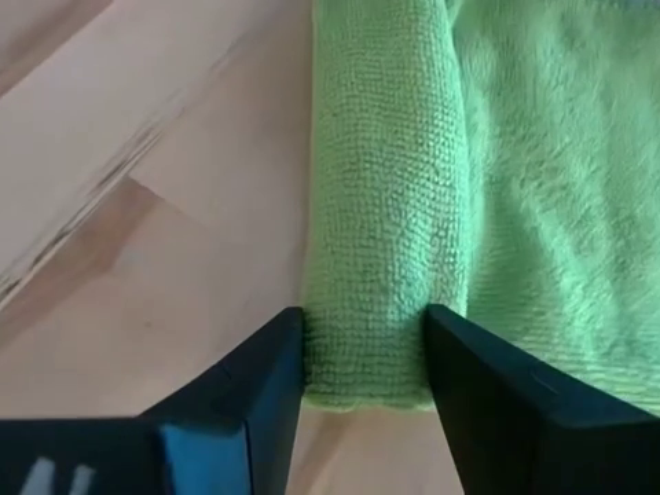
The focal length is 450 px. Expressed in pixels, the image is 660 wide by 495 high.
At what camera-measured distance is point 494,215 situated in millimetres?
131

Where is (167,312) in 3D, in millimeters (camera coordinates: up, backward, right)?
(-17, -112, -41)

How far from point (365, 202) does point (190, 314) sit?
0.172ft

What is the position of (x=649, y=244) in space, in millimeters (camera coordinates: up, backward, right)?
(1, -137, 98)

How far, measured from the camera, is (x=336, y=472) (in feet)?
0.35

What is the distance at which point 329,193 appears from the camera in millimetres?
115

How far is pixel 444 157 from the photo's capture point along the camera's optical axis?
11.7cm

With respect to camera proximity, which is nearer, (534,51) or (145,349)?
(145,349)

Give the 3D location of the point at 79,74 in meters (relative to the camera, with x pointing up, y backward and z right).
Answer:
(0.050, -0.128, -0.073)

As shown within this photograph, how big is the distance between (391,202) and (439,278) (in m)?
0.02

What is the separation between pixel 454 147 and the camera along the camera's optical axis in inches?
4.70

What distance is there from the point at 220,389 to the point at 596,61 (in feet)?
0.54

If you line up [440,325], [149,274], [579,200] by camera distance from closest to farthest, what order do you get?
[440,325], [149,274], [579,200]

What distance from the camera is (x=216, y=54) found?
0.14m

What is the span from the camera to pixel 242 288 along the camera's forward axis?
0.12 m

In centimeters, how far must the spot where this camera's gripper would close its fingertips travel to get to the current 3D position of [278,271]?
2.8

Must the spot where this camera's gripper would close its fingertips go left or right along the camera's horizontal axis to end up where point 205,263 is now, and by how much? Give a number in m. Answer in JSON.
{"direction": "left", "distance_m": 0.042}

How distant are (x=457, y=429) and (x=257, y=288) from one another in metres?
0.06

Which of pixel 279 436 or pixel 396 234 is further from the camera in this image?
pixel 396 234

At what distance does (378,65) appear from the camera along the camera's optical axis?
0.403 feet

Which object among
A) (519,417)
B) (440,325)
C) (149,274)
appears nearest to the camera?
(519,417)

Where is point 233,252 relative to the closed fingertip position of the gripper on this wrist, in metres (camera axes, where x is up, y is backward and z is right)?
(0.018, -0.010, -0.035)

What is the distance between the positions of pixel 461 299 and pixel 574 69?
96 mm

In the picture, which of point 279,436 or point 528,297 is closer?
point 279,436

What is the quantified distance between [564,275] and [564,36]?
8.5 centimetres

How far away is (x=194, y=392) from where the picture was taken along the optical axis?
0.06 m

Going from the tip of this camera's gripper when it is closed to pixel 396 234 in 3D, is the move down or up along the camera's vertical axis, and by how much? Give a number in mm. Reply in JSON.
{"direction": "up", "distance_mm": 22}
